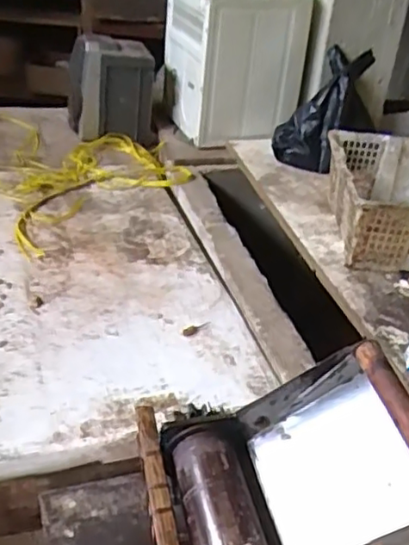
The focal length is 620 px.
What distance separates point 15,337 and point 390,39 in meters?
1.307

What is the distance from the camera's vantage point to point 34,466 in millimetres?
858

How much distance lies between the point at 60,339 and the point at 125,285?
7.27 inches

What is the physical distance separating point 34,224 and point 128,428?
1.985 feet

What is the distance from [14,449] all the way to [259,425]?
42.3 centimetres

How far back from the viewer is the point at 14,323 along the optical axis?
3.478 ft

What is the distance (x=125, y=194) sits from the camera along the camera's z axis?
1.518 metres

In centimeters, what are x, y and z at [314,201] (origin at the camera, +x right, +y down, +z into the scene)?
(26.8, -17.2, 149.2)

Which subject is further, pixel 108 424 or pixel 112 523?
pixel 108 424

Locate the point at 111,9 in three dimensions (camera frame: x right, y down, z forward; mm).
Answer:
(-398, -1125, 2644)

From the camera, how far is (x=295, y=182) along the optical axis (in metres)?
1.549

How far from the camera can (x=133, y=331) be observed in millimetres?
1085

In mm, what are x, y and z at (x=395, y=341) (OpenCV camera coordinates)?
(330, 119, 1060)

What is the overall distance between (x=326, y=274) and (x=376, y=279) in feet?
0.321

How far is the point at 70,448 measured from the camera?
869 millimetres

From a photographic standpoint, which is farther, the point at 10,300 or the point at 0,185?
the point at 0,185

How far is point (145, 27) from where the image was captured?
8.823 feet

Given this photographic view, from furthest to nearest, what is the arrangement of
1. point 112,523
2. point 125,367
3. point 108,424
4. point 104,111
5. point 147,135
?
point 147,135 → point 104,111 → point 125,367 → point 108,424 → point 112,523

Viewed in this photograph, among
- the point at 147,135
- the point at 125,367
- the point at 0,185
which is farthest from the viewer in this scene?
the point at 147,135

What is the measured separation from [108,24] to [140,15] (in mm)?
153

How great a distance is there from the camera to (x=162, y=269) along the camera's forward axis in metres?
1.258

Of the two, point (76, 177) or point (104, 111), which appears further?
point (104, 111)

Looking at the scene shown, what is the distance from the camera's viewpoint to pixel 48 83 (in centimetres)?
268.8
